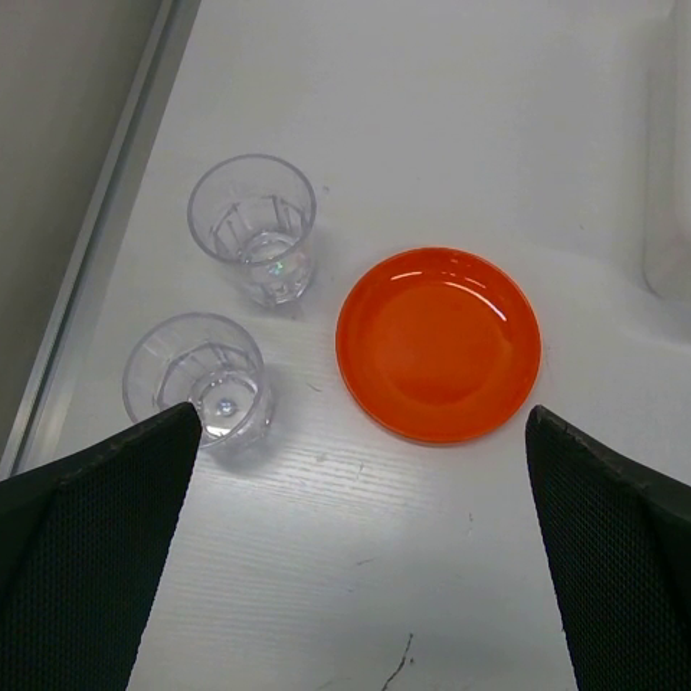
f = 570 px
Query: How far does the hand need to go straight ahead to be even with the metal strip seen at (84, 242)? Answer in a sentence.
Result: For the fingertips to be even with the metal strip seen at (84, 242), the arm must advance 0.277m.
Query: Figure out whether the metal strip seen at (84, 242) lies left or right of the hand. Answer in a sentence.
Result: Aligning the TCP with the metal strip seen at (84, 242) requires a shift to the left.
